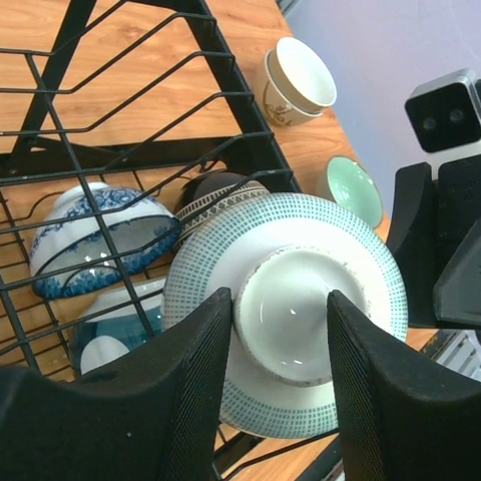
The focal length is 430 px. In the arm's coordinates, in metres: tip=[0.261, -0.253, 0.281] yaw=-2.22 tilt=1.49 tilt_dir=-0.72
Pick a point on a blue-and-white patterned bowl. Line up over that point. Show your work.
Blue-and-white patterned bowl: pixel (69, 243)
Going straight down, the gripper lands at: (277, 298)
Offset right in the image ≈ -0.046 m
Offset up in the image ≈ 0.091 m
Image right, in the arm's axes = (cos(yaw), sin(yaw)) = (cos(-2.22), sin(-2.22)) = (-0.605, -0.797)
Image up, in the arm's axes = (-sin(yaw), cos(yaw)) = (0.797, -0.605)
Move = offset right × image right + offset up × image up = -0.046 × (-0.605, -0.797) + 0.091 × (0.797, -0.605) = (0.100, -0.018) m
Goal = tip + move = (0.261, -0.253) + (0.100, -0.018) = (0.361, -0.271) m
Length of the move = √(0.100² + (-0.018)²) = 0.102 m
Lined up before moving (within 0.02 m)? 0.102 ≥ 0.02, so no
